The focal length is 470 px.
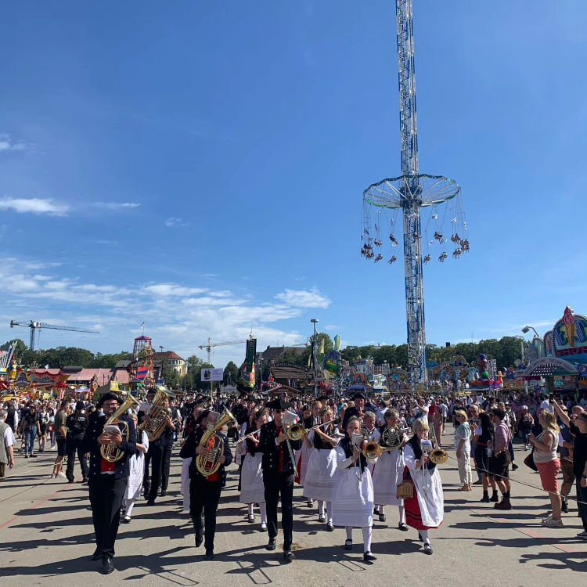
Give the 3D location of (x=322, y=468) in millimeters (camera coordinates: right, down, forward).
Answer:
(482, 2873, 7766)

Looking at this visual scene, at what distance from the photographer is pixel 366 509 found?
627cm

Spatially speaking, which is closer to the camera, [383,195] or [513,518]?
[513,518]

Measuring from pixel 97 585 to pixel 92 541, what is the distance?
1937 millimetres

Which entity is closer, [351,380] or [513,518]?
[513,518]

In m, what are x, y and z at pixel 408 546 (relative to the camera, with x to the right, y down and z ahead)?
(1.61, 3.52, 6.58)

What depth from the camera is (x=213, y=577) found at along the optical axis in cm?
542

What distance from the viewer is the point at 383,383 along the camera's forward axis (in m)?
62.8

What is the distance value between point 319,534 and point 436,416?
406 inches

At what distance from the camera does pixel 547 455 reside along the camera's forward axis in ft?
25.6

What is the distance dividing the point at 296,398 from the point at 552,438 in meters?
19.3

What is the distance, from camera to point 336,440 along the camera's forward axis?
723cm

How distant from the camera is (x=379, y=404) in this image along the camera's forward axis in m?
19.7

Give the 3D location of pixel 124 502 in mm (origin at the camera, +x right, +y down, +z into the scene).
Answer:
(-2854, 3526, 7965)

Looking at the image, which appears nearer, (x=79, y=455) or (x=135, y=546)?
(x=135, y=546)

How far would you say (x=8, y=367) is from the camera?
4075 cm

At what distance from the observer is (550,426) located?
7.88 meters

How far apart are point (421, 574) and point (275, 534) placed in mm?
1976

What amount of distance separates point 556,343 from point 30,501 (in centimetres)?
2991

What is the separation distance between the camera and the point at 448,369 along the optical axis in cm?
5212

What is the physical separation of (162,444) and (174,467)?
5.30 metres

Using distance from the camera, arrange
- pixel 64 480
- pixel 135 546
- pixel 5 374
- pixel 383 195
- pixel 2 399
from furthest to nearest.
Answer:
pixel 383 195 → pixel 5 374 → pixel 2 399 → pixel 64 480 → pixel 135 546

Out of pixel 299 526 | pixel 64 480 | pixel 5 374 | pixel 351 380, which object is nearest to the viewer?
pixel 299 526
